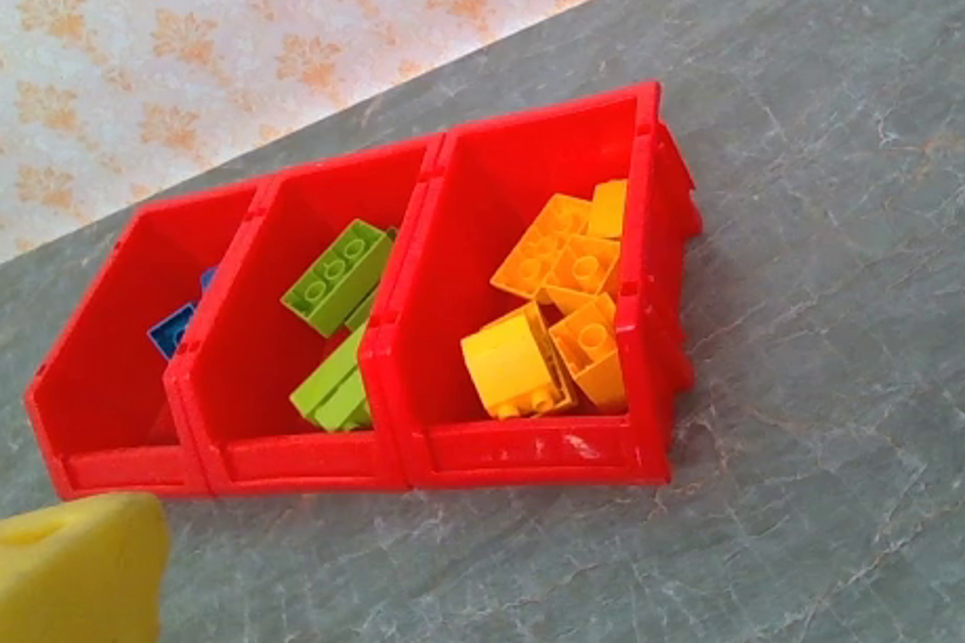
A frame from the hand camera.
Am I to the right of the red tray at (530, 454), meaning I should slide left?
Yes.

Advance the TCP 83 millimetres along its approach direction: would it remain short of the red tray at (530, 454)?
Yes.

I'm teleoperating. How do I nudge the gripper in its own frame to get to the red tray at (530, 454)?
Left 21 millimetres, down 159 millimetres and forward 193 millimetres.

